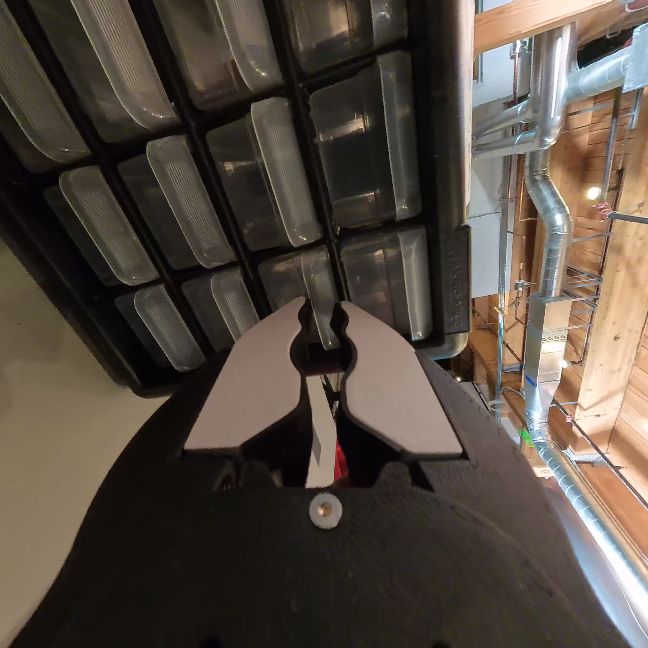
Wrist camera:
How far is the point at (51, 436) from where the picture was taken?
14.0 centimetres

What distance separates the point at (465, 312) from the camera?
12.8 centimetres

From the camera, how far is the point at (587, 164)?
313.5 centimetres

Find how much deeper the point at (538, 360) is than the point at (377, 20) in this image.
324.3 centimetres

